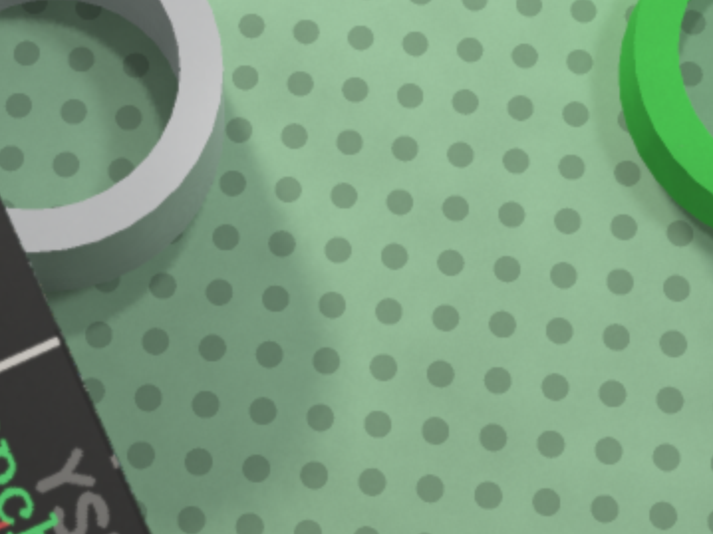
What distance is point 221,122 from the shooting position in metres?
0.542

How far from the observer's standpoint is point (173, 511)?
54.4 cm

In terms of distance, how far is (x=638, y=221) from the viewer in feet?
1.868

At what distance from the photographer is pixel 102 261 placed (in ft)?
1.746

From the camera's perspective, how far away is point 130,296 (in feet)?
1.825

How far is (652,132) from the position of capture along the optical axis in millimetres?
554

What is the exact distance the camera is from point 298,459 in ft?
1.800
